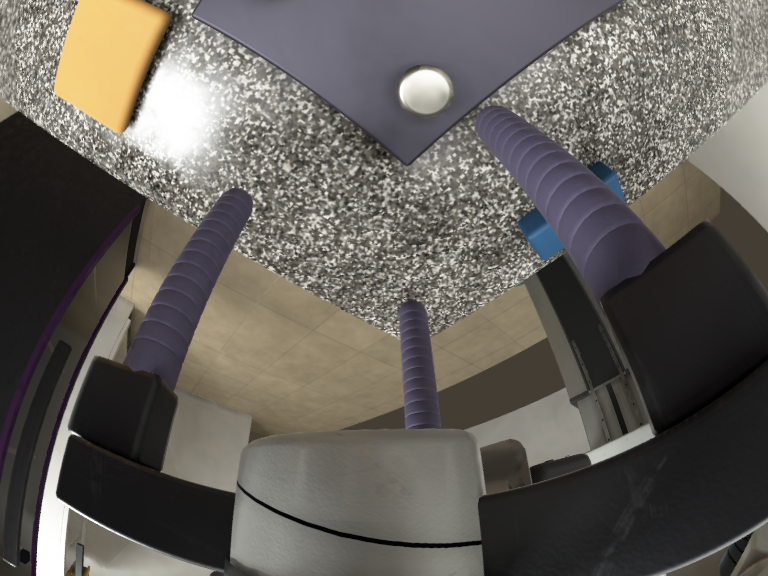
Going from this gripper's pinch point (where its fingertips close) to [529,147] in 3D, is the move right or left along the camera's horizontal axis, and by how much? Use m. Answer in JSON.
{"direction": "right", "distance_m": 0.040}

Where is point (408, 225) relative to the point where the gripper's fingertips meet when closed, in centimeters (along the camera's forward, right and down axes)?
(7.5, 2.0, -1.1)

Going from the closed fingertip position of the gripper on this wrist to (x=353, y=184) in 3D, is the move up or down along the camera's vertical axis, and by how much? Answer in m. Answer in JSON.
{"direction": "up", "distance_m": 0.034}

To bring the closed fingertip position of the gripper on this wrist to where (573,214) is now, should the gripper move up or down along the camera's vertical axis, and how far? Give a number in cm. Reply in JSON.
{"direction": "down", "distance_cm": 2.0}

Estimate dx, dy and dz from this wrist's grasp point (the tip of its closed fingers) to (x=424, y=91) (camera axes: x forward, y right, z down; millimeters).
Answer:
(-19, 21, -58)

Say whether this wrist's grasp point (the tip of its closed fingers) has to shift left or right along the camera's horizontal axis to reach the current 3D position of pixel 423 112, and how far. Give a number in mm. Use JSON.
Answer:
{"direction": "right", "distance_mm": 21}

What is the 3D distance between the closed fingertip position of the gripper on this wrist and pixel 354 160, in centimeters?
6.1

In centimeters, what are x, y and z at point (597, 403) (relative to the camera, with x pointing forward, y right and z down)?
(62.6, 58.3, 31.5)

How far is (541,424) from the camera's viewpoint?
9.527ft

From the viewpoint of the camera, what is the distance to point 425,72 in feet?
0.362

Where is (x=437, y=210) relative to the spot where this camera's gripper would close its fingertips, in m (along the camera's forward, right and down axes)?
(0.066, 0.040, -0.021)

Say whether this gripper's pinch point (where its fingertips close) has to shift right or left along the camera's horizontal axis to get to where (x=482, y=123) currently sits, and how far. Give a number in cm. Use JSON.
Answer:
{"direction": "right", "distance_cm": 3.7}

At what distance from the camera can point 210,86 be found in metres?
0.128

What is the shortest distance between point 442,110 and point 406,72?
2.6 centimetres

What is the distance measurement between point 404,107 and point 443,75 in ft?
0.081

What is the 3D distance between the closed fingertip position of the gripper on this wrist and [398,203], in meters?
0.067

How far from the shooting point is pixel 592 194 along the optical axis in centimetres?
4.5

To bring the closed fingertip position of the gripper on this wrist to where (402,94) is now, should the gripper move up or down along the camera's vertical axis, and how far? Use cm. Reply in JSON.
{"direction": "up", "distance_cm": 5.6}

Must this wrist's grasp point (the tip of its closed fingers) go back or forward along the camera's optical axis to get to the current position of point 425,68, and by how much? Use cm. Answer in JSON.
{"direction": "back", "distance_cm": 2.7}

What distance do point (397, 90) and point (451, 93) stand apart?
0.026m
